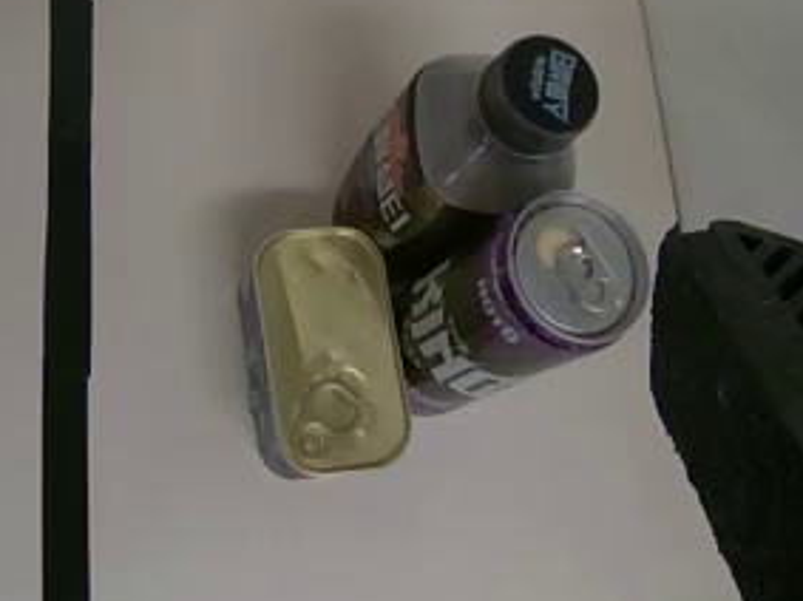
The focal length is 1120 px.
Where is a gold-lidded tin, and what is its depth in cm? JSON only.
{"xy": [319, 341], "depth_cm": 45.1}
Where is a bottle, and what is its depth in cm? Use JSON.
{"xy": [478, 137], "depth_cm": 40.4}
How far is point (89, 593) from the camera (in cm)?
43.7
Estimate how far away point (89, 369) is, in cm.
46.6
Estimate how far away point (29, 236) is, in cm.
47.8
